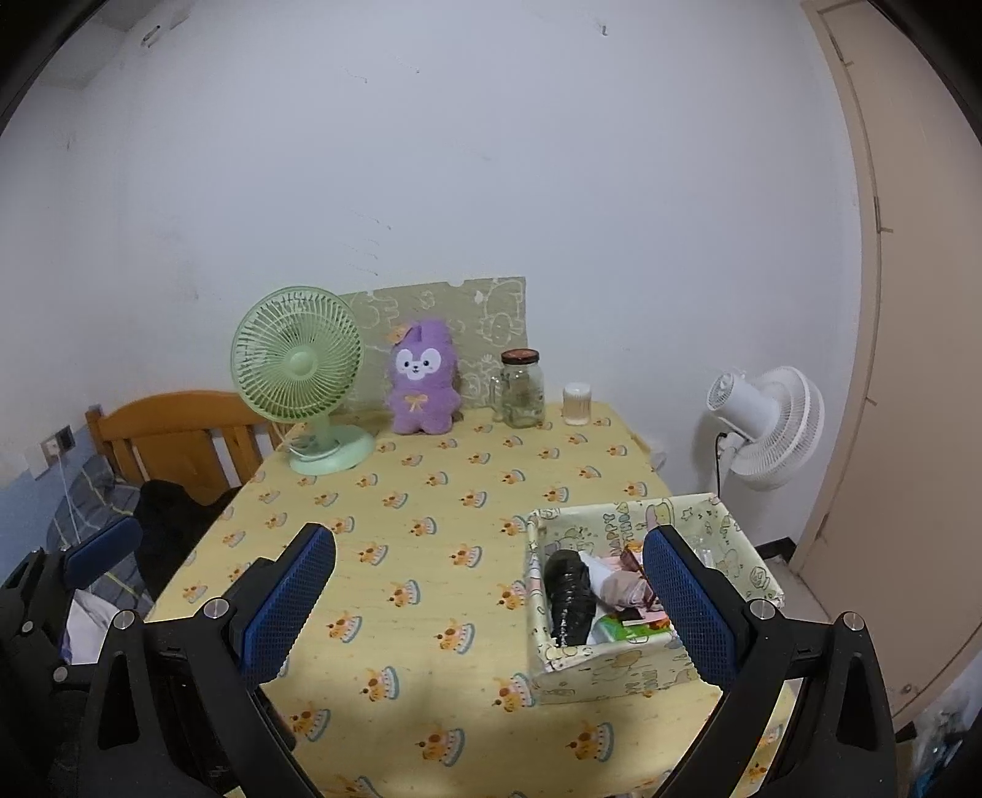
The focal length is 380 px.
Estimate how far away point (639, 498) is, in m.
0.50
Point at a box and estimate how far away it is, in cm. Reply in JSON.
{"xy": [598, 671], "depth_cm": 21.0}
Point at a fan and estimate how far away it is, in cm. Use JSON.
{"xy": [298, 342], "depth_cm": 49.9}
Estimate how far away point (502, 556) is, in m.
0.42
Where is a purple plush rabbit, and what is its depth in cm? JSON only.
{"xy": [424, 400], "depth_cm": 71.2}
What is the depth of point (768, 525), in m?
1.04
